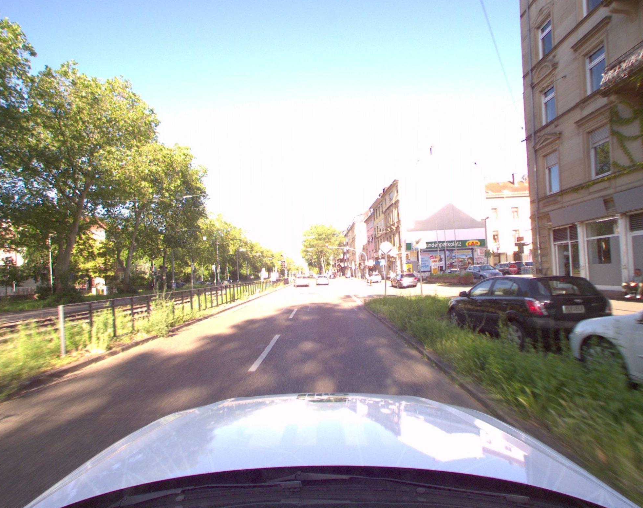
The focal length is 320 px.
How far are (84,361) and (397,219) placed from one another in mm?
44138

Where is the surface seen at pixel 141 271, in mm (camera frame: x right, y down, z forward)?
(-44268, 4286, 77242)

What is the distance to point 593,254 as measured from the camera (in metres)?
14.5

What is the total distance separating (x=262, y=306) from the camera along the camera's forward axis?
15.0 meters

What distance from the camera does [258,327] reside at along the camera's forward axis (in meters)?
8.86

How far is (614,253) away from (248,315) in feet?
49.3

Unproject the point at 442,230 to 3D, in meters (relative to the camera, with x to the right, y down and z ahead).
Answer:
(16.39, -3.07, 43.86)

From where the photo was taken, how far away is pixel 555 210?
15.9 meters

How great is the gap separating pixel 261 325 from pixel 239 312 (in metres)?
3.63

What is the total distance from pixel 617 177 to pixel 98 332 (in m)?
18.0

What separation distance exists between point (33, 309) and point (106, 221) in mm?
19128

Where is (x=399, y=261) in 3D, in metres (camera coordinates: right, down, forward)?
(11.13, 1.24, 45.84)

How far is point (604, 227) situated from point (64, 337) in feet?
70.6

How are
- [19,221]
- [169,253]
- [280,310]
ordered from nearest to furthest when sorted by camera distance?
[280,310]
[19,221]
[169,253]

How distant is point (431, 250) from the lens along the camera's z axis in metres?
43.4

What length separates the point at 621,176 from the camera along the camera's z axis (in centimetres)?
1268

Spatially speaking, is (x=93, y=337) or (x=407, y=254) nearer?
(x=93, y=337)

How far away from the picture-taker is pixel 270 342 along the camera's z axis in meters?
6.93

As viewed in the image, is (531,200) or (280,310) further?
(531,200)

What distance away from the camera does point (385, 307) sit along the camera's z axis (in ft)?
34.1

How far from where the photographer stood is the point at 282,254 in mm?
46267

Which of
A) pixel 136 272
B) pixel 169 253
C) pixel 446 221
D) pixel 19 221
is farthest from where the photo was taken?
pixel 136 272

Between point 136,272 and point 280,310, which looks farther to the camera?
point 136,272
